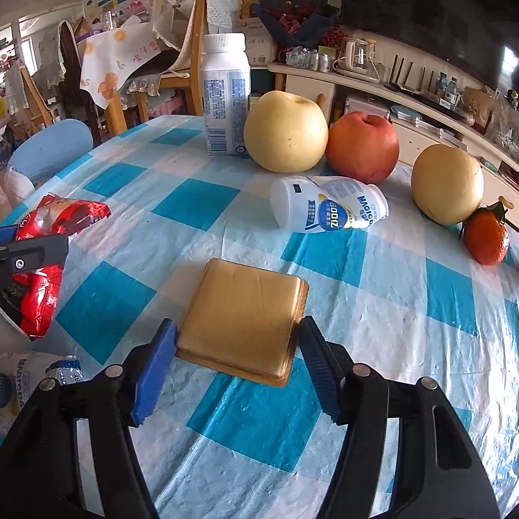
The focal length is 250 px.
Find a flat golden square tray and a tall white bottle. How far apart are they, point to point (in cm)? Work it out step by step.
Flat golden square tray: at (242, 308), depth ≈ 11.9 cm
Tall white bottle: at (226, 88), depth ≈ 18.5 cm
Offset in the image plane ≈ 18.2 cm
Depth offset = 18.5 - 11.9 = 6.6 cm
Distance = √(offset in the image plane² + depth offset²) = √(18.2² + 6.6²) = 19.4 cm
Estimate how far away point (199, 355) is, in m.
0.108
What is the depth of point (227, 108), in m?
0.202
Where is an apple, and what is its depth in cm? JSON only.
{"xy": [361, 146], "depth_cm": 17.6}
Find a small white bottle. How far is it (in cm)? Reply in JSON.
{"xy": [329, 210], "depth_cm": 14.6}
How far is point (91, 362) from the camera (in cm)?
11.1
